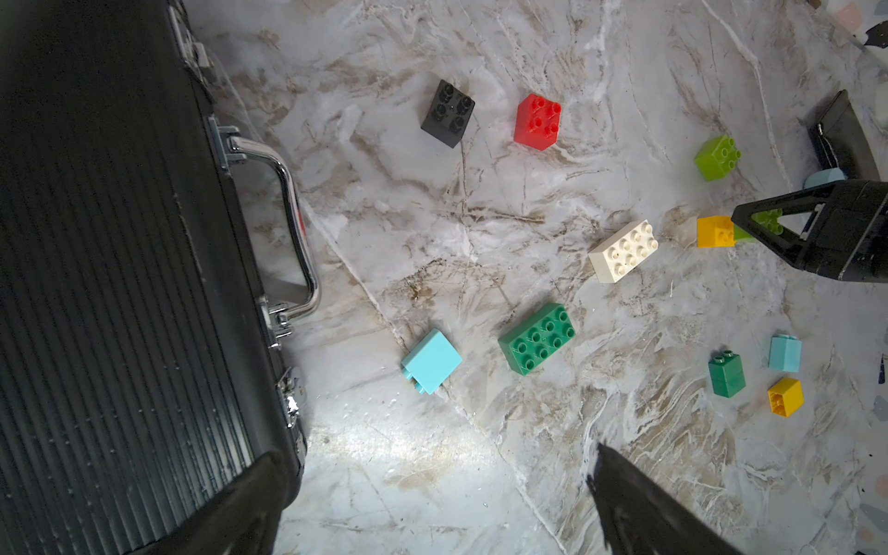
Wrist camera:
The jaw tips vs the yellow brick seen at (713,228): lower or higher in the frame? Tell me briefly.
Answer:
The jaw tips are lower in the frame.
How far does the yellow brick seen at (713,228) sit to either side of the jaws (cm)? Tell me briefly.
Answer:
Something like 30 cm to the right.
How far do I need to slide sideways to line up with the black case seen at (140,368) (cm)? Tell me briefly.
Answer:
From here, 15 cm to the left.
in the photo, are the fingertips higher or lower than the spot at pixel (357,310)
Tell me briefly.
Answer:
In the photo, the fingertips appear lower than the spot at pixel (357,310).
